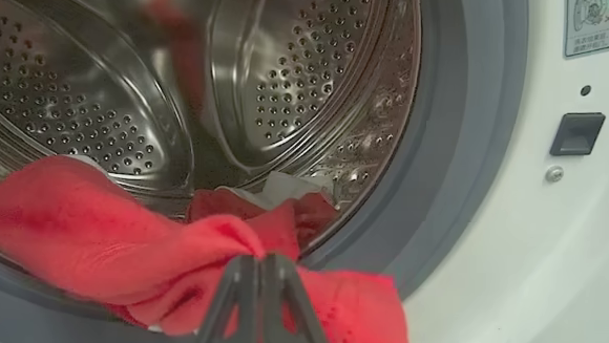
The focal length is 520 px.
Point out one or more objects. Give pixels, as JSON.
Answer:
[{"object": "clothes", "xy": [90, 237]}]

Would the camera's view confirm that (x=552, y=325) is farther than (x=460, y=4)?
Yes

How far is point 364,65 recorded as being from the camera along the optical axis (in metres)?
0.533

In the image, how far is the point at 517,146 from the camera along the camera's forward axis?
0.252 meters

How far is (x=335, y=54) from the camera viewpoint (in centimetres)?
54.2

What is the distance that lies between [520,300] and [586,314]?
3.9cm

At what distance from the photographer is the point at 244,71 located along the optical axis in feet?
1.805

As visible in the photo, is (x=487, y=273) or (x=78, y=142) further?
(x=78, y=142)

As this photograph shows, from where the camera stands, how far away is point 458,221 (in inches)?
10.49

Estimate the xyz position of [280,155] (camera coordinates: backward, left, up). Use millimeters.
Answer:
(-589, 27, 17)

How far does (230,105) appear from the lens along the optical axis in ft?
1.879

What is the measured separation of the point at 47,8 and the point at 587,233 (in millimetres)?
488

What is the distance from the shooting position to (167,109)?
56.8 centimetres

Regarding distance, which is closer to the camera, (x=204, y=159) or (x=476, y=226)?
(x=476, y=226)

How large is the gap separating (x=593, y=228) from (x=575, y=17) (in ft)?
0.392

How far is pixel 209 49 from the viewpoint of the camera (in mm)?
538

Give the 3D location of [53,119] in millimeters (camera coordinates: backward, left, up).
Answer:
(-537, 274, 57)

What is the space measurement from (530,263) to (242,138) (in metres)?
0.368
